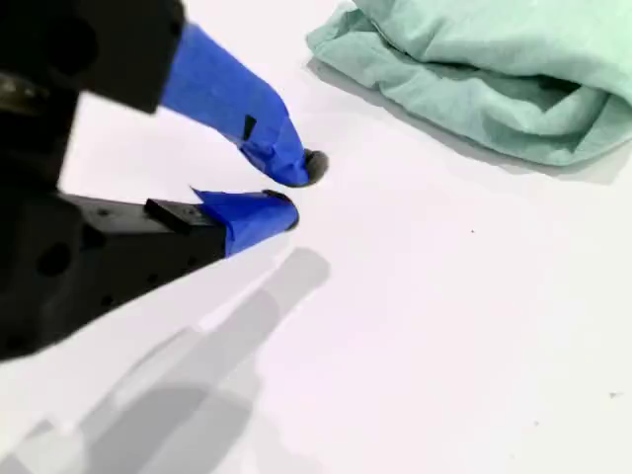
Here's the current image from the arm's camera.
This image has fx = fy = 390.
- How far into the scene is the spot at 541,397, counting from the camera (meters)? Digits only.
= 0.086
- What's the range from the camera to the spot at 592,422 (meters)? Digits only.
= 0.081
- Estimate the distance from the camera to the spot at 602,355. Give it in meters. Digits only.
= 0.087
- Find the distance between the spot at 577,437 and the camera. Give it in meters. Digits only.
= 0.080
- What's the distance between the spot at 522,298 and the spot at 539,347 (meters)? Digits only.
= 0.013
